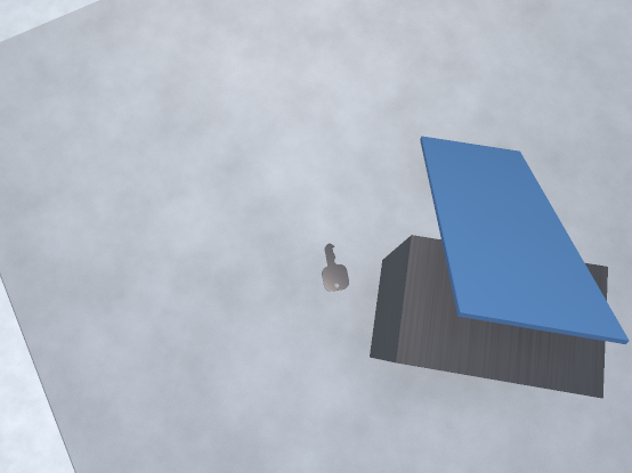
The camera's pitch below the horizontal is 76 degrees.
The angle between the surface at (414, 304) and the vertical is 90 degrees.
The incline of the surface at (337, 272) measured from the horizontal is 0 degrees.
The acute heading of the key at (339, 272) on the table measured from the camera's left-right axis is 80 degrees.
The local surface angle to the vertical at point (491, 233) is 52 degrees.
